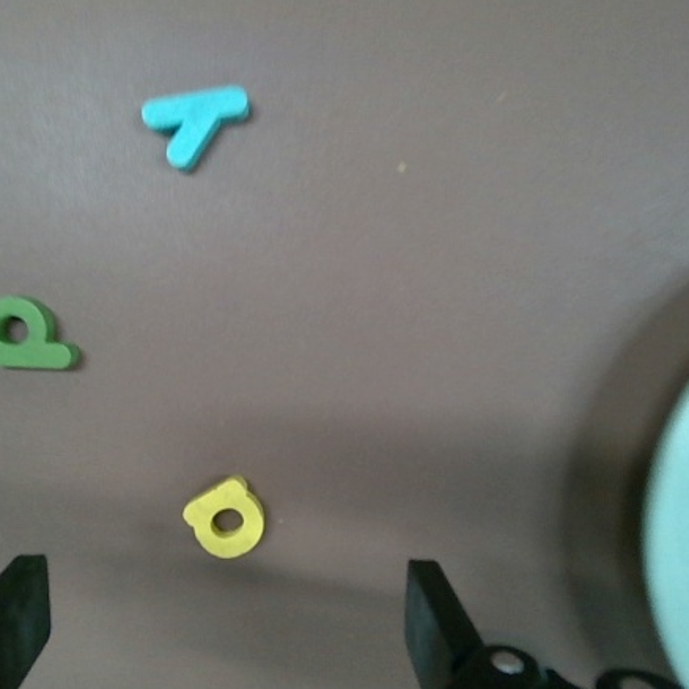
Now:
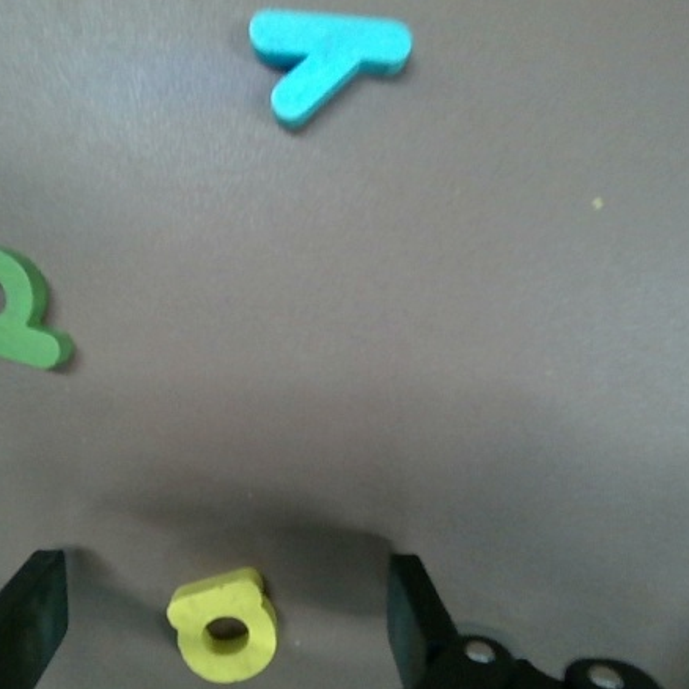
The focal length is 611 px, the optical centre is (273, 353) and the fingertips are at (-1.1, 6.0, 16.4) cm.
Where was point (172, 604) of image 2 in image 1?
[185, 508]
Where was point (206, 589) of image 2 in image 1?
[206, 493]
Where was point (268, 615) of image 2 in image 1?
[253, 503]
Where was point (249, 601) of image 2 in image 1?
[237, 495]
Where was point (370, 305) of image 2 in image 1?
[269, 274]
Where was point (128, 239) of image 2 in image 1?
[98, 270]
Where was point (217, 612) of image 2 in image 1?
[217, 507]
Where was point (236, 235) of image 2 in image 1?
[168, 249]
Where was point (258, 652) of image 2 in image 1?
[252, 530]
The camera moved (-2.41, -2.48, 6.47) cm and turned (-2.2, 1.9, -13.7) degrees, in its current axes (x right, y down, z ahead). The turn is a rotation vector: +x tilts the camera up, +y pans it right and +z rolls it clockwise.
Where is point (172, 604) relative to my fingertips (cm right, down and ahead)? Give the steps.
Same point in image 1: (185, 508)
Lens distortion: small
Without the rotation = (185, 508) rotated by (2.2, -1.9, 13.7) degrees = (134, 457)
Parallax in y = 457 - 604 = -147 px
Pixels from centre = 457 - 353 = 104 px
Depth = (focal length * move down - pixels from centre * move ahead) / parallax = (611 * (-2.48) - 104 * 6.47) / (-147) = (-1515.28 - 672.88) / (-147) = -2188.16 / (-147) = 14.9 cm
Right of the camera = (x - centre x) * depth / focal length = (172 - 273) * 14.9 / 611 = -2.5 cm
Down from the camera = (y - centre y) * depth / focal length = (604 - 353) * 14.9 / 611 = 6.1 cm
Offset = (right, down, depth) - fingertips = (-2.5, 6.1, 14.9) - (-1.1, 6.0, 16.4) = (-1.4, 0.1, -1.5) cm
Between the fingers? yes
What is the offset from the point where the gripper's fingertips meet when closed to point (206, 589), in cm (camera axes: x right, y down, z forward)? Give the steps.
Same point in image 1: (206, 493)
Lens distortion: small
Without the rotation = (206, 493) rotated by (2.2, -1.9, 13.7) degrees = (158, 447)
Parallax in y = 447 - 589 = -142 px
Pixels from centre = 447 - 353 = 94 px
Depth = (focal length * move down - pixels from centre * move ahead) / parallax = (611 * (-2.48) - 94 * 6.47) / (-142) = (-1515.28 - 608.18) / (-142) = -2123.46 / (-142) = 15.0 cm
Right of the camera = (x - centre x) * depth / focal length = (206 - 273) * 15.0 / 611 = -1.6 cm
Down from the camera = (y - centre y) * depth / focal length = (589 - 353) * 15.0 / 611 = 5.8 cm
Offset = (right, down, depth) - fingertips = (-1.6, 5.8, 15.0) - (-1.1, 6.0, 16.4) = (-0.5, -0.2, -1.4) cm
Between the fingers? yes
